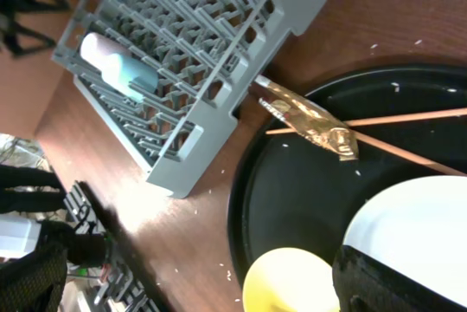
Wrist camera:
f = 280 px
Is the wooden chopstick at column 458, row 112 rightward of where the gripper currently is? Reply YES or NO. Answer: YES
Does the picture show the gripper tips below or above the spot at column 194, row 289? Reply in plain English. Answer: The gripper tips appear above the spot at column 194, row 289 in the picture.
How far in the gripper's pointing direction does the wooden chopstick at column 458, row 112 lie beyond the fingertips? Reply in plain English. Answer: Roughly 0.210m.
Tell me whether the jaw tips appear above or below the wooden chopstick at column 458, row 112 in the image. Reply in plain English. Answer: In the image, the jaw tips are below the wooden chopstick at column 458, row 112.
